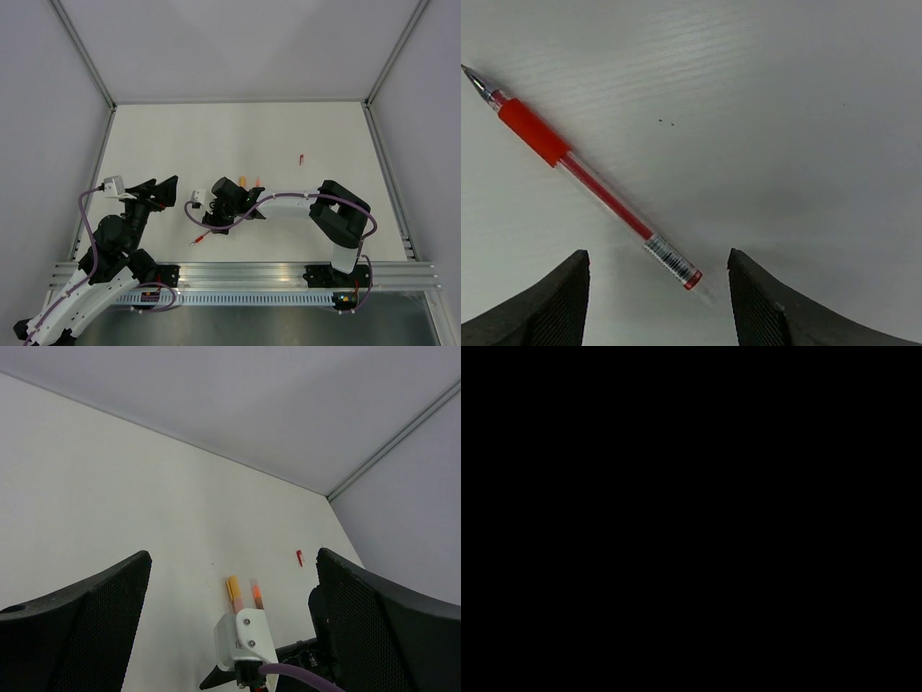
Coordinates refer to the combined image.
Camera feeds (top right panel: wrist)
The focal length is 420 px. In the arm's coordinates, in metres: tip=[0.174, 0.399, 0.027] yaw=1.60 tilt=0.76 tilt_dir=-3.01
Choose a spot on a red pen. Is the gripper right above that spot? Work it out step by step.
Red pen: at (583, 176)
Spot straight below the gripper: (661, 255)
Error right in the image ≈ -0.031 m
Error up in the image ≈ 0.031 m
Image right, in the arm's axes = (cos(yaw), sin(yaw)) = (cos(1.60), sin(1.60)) = (-0.029, 1.000)
Image up, in the arm's axes = (-sin(yaw), cos(yaw)) = (-1.000, -0.029)
Move = error right × image right + error up × image up = -0.031 × (-0.029, 1.000) + 0.031 × (-1.000, -0.029) = (-0.030, -0.032) m
New position = tip + move = (0.174, 0.399) + (-0.030, -0.032) = (0.144, 0.367) m
Distance to move = √((-0.030)² + (-0.032)²) = 0.044 m
Lined up (within 0.02 m)? 0.044 ≥ 0.02, so no
